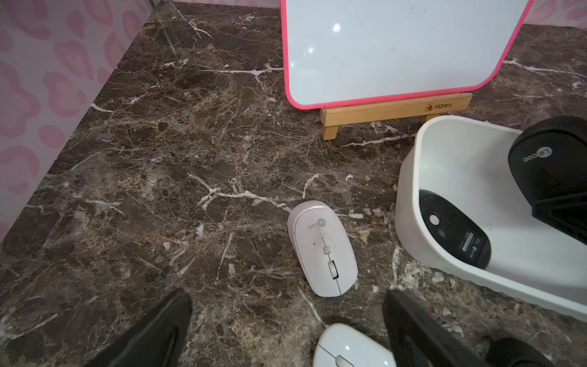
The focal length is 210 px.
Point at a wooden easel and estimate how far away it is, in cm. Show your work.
Position in the image: (393, 111)
Opposite edges: (322, 124), (467, 107)
Span in the image = sqrt((467 - 322)^2 + (124 - 107)^2) = 146 px
True span ≈ 19.0 cm
Distance = focal length * true span / span in the image = 210 * 19.0 / 146 = 27.3 cm
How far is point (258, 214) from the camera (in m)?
0.25
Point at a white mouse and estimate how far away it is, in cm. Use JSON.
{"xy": [349, 350], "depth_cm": 18.6}
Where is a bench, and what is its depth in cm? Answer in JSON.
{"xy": [158, 158], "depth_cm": 28.7}
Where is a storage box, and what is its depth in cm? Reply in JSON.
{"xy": [409, 197], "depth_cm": 20.3}
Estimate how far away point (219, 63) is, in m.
0.37
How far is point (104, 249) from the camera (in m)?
0.24
